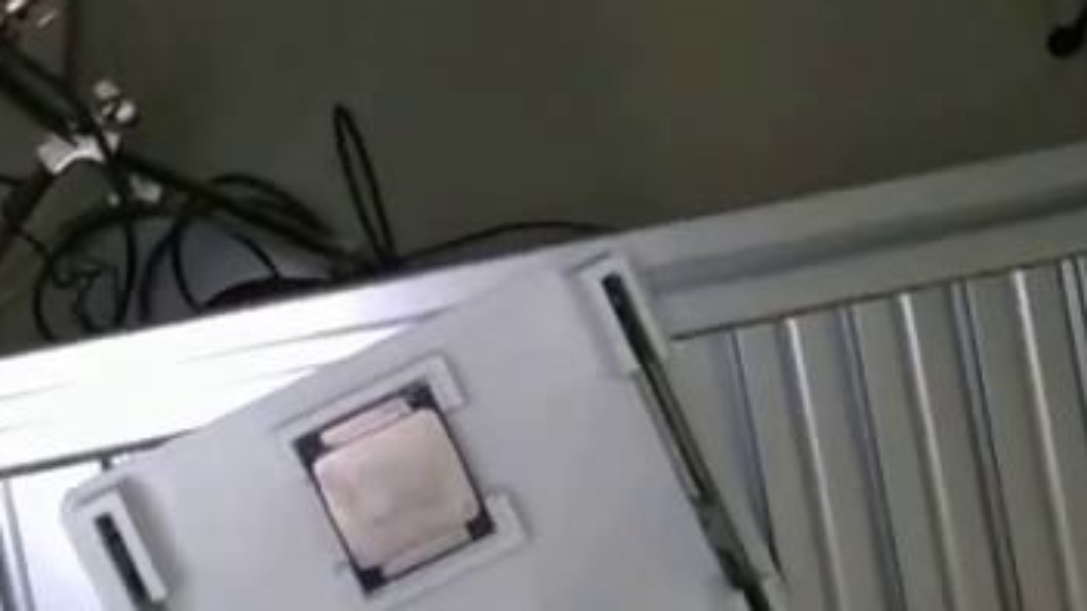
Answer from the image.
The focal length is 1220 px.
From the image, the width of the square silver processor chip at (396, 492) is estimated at 0.04 m.
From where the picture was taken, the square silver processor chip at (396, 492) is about 0.37 m away.
